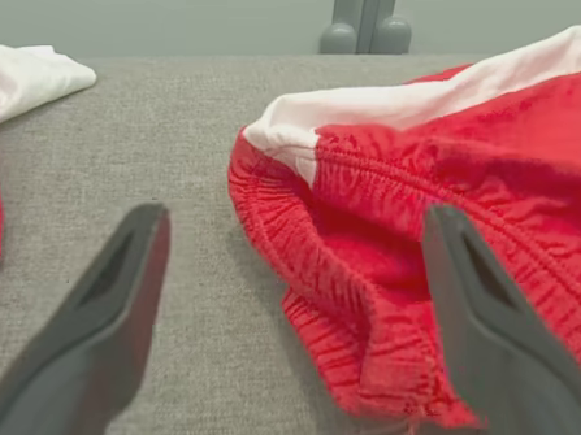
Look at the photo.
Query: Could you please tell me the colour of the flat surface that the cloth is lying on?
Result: The flat surface is grey.
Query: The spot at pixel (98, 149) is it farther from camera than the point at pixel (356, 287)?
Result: yes
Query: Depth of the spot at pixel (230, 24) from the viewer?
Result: 0.655 metres or so.
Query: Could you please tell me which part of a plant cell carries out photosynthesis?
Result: The chloroplast
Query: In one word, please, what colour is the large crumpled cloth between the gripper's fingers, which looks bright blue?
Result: Red
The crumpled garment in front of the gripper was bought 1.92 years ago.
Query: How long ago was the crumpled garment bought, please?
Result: The garment was bought 1.92 years ago.
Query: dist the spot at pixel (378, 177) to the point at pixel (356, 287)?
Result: They're about 0.037 metres apart.
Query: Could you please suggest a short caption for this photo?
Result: Gripper above a crumpled red garment
